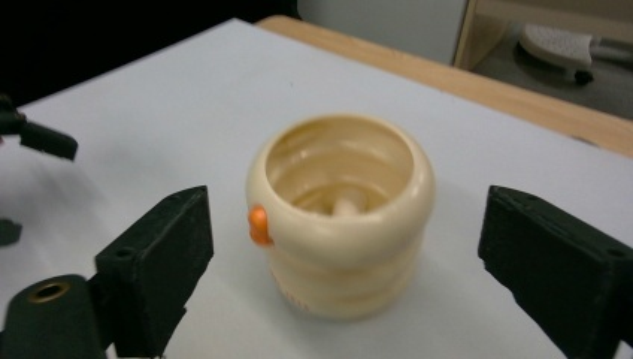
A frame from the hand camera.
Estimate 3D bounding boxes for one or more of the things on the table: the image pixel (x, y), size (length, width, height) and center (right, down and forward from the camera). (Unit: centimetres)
1. cream ceramic cup: [339, 205]; [9.3, 9.1, 9.8]; [1.7, 2.9, 20.3] cm

